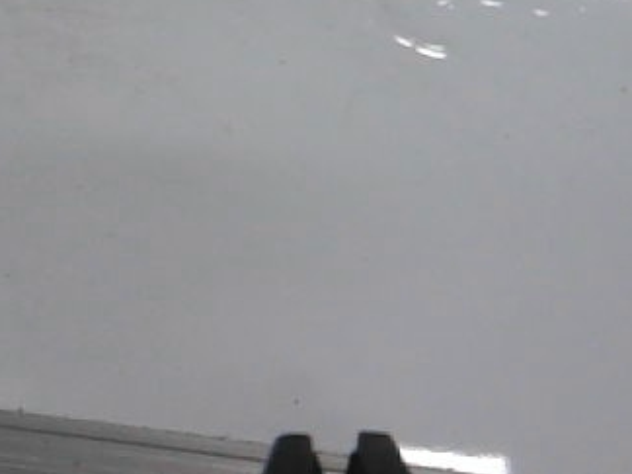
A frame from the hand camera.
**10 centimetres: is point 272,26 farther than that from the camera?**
yes

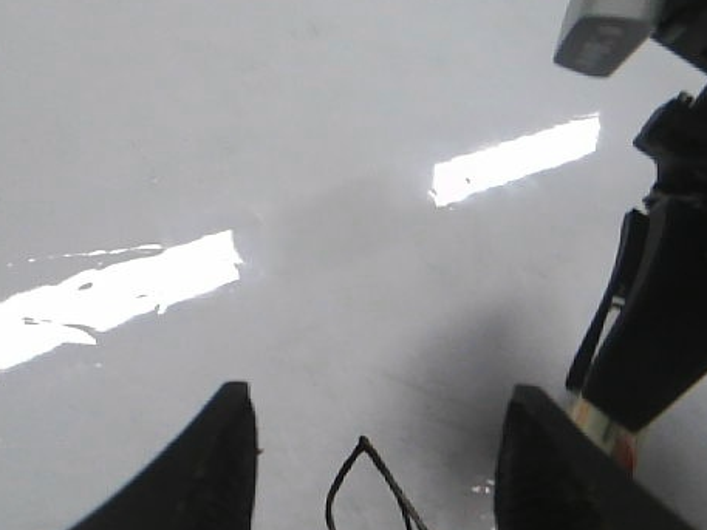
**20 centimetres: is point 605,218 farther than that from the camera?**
yes

